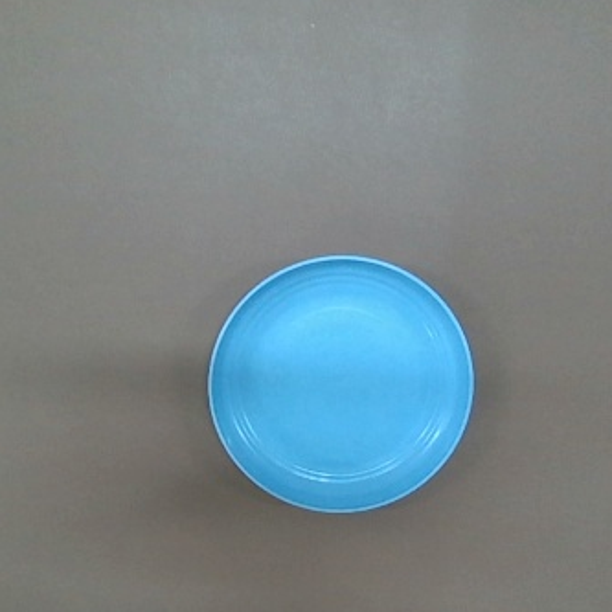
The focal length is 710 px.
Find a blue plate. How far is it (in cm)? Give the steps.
Position in the image: (339, 386)
Edge pixels: (223, 443), (458, 325)
Size in pixels = sqrt((458 - 223)**2 + (443 - 325)**2) = 263 px
True size ~ 19.6 cm
Distance = focal length * true size / size in pixels = 710 * 19.6 / 263 = 52.9 cm
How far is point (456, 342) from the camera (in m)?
0.524
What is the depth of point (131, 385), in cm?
55.3
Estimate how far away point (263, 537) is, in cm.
58.7
